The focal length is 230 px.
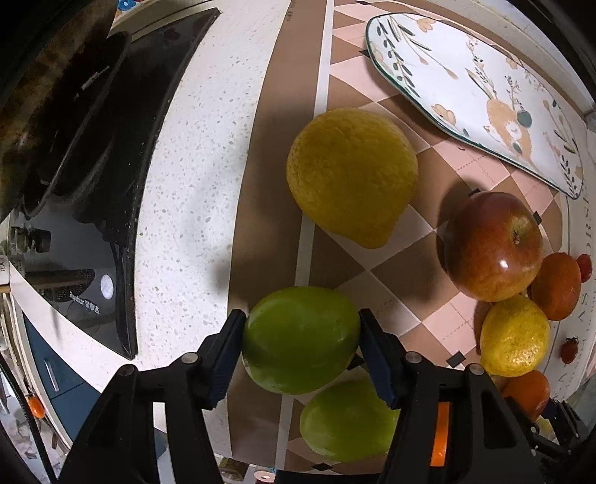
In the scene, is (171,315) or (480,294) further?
(171,315)

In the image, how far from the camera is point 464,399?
0.160 feet

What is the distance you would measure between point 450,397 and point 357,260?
0.307 ft

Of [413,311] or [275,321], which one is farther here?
[413,311]

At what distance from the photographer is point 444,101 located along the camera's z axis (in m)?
0.118

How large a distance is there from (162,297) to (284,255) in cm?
10.1

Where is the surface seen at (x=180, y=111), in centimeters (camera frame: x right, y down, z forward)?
(-10.1, -12.1, 14.8)

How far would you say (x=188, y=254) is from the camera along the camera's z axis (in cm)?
14.6

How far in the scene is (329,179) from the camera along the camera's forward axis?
82mm

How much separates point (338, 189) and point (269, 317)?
6.0 cm

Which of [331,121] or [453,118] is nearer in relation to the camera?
[331,121]

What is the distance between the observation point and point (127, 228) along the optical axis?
0.491 ft

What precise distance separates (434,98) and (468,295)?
0.456ft

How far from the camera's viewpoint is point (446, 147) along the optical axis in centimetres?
12.6

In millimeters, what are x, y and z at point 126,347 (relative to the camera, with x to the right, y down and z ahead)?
(-159, 87, 151)

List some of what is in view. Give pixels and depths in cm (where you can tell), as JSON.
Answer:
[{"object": "green fruit", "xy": [300, 339], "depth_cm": 8.9}, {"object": "plate", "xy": [466, 75]}]

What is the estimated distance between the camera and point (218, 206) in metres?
0.144

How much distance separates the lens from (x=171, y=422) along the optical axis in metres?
0.040
